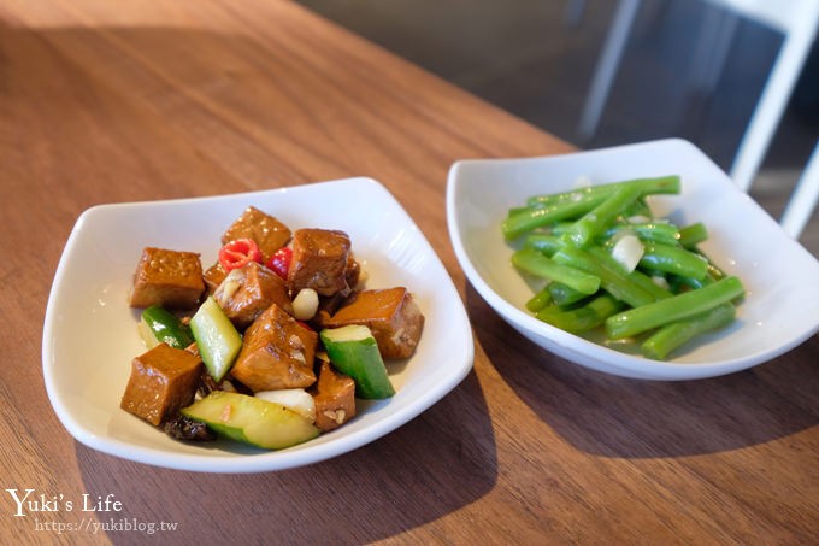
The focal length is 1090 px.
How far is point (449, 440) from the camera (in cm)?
35.9
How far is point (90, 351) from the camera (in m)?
0.35
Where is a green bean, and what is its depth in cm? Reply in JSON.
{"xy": [612, 187], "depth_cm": 43.6}
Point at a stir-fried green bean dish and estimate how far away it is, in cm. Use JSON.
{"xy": [622, 268], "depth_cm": 40.7}
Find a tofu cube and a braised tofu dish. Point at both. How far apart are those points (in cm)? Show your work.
Tofu cube: at (384, 320), depth ≈ 35.6 cm
Braised tofu dish: at (263, 336), depth ≈ 34.4 cm
Offset across the image ≈ 3.8 cm
Depth offset = 35.6 - 34.4 = 1.2 cm
Distance = √(offset across the image² + depth offset²) = √(3.8² + 1.2²) = 4.0 cm
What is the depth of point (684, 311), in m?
0.39
